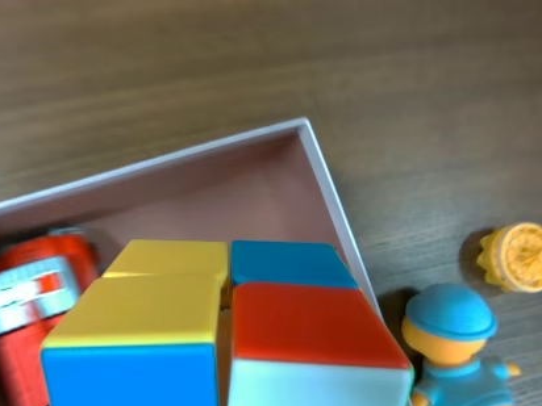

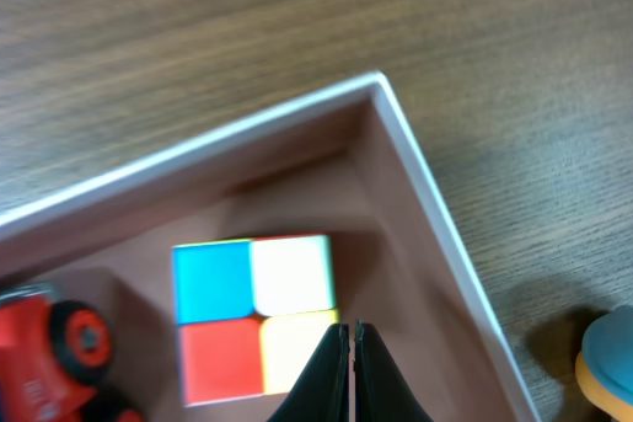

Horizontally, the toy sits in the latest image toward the left.
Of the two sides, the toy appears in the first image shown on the right.
